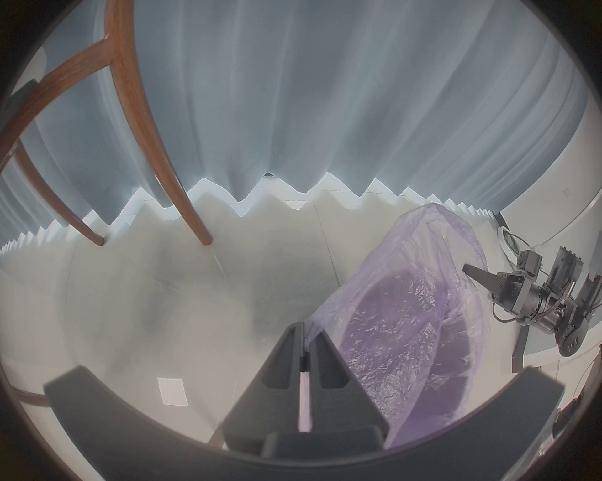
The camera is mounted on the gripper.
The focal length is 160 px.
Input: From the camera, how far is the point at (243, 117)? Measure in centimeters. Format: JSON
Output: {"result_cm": 24.5}
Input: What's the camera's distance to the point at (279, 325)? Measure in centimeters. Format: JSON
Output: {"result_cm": 32.0}
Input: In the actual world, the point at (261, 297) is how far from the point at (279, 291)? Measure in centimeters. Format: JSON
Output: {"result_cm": 4.4}
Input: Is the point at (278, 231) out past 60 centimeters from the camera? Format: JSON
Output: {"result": false}
